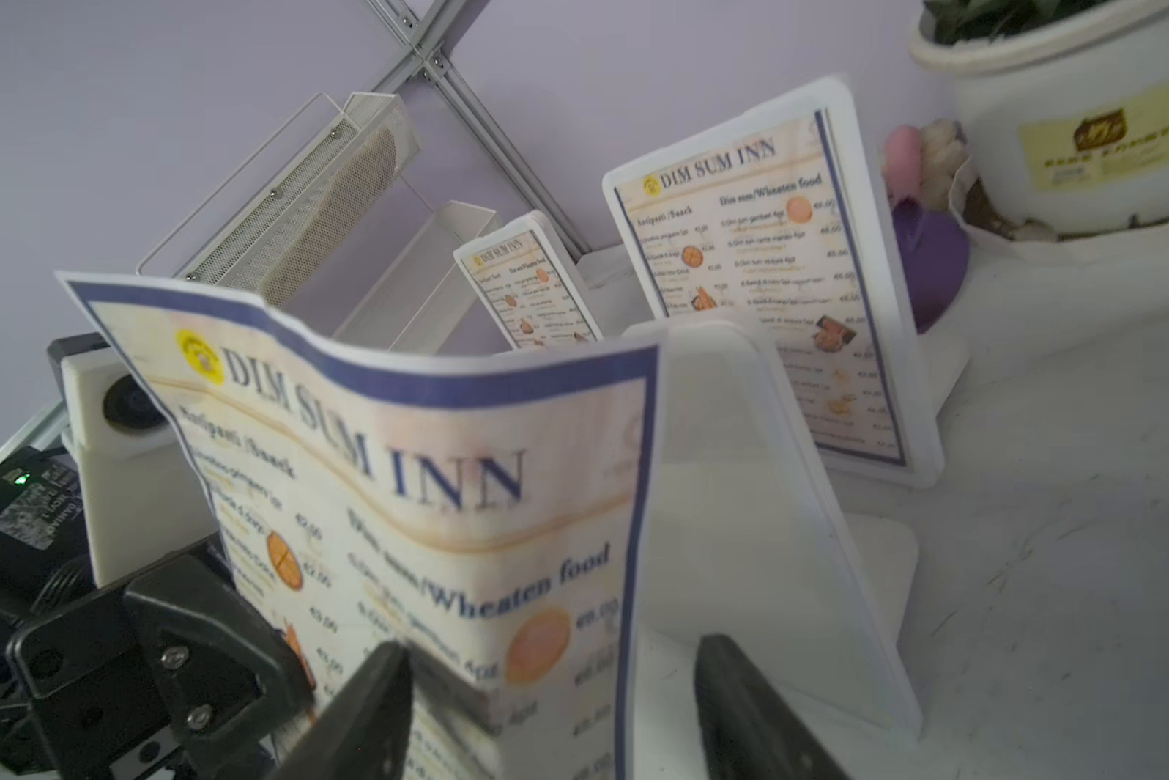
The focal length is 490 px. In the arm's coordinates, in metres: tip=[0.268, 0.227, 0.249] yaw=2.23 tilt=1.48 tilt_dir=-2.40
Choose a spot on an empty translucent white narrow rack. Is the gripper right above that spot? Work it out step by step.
Empty translucent white narrow rack: at (753, 472)
Going straight down, the gripper lands at: (551, 665)
Error right in the image ≈ 0.038 m
Error up in the image ≈ 0.087 m
Image right, in the arm's axes = (cos(yaw), sin(yaw)) = (cos(2.23), sin(2.23)) = (-0.612, 0.790)
Image up, in the arm's axes = (-sin(yaw), cos(yaw)) = (-0.790, -0.612)
Move = error right * image right + error up * image up = 0.038 * (-0.612, 0.790) + 0.087 * (-0.790, -0.612) = (-0.092, -0.023) m
Target = tip + move = (0.268, 0.227) + (-0.092, -0.023) = (0.176, 0.204) m
Distance to move = sqrt((-0.092)^2 + (-0.023)^2) = 0.095 m
Lined up (within 0.02 m)? 0.095 >= 0.02, so no
